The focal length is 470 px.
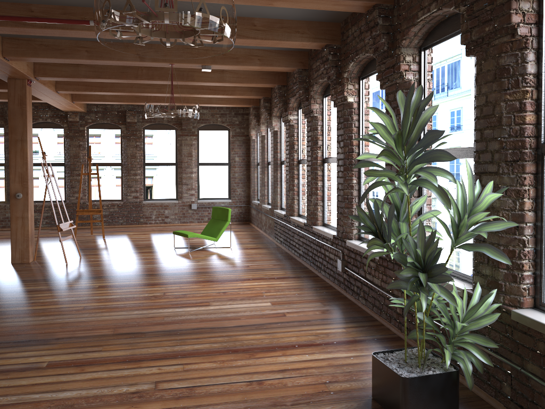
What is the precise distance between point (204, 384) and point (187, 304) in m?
2.10

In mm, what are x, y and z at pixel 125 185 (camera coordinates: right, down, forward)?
(-4011, 65, 12898)

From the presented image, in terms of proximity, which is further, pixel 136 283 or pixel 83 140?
pixel 83 140

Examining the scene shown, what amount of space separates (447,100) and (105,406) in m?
3.51

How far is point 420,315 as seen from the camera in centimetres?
307

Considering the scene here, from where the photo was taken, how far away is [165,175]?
13231 millimetres

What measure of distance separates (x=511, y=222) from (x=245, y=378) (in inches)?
85.9

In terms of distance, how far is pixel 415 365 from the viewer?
312cm

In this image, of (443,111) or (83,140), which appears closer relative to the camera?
(443,111)

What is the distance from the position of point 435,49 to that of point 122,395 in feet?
12.3

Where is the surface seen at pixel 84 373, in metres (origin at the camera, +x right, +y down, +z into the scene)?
(-1.46, 1.48, 3.65)

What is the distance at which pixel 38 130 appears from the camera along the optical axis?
12559 millimetres

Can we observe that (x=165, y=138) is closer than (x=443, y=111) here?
No

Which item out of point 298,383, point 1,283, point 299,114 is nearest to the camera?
point 298,383

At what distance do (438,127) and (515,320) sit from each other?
181 centimetres

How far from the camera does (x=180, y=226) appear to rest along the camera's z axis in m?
12.9

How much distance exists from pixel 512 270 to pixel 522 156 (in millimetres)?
732

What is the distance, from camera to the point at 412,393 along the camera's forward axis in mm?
2879

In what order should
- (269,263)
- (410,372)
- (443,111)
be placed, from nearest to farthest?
(410,372), (443,111), (269,263)

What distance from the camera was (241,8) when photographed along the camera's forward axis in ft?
17.5

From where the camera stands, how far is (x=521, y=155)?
2.97 metres

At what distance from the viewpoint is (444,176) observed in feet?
9.17

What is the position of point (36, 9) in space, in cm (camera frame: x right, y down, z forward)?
(-258, -189, 516)
